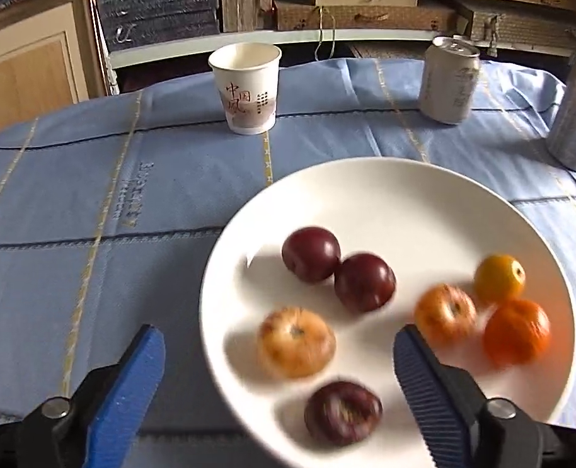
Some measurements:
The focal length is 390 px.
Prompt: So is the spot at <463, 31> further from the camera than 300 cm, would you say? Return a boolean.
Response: false

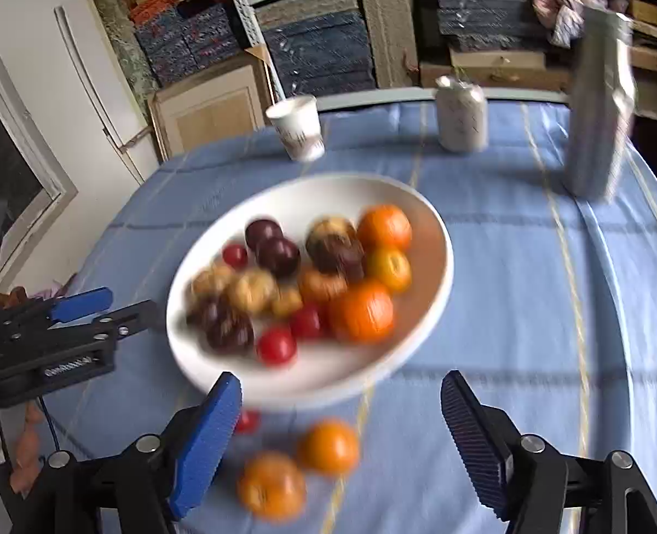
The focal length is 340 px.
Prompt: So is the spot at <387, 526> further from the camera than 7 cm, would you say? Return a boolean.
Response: true

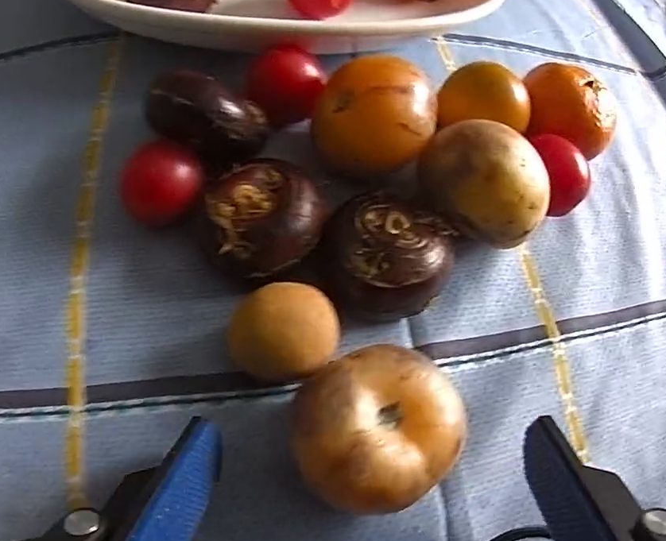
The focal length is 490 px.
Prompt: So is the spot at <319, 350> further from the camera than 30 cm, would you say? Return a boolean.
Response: false

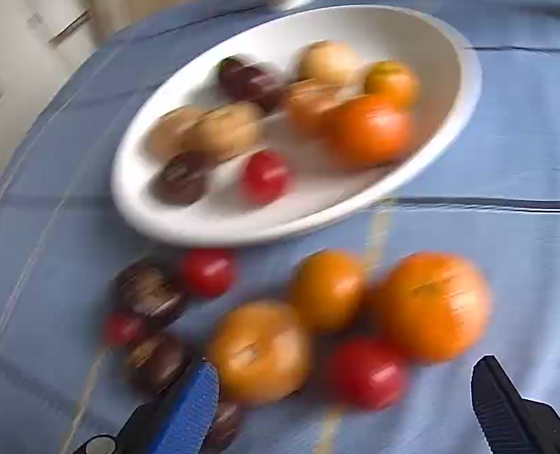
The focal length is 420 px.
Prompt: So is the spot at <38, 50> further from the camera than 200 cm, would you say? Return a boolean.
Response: false

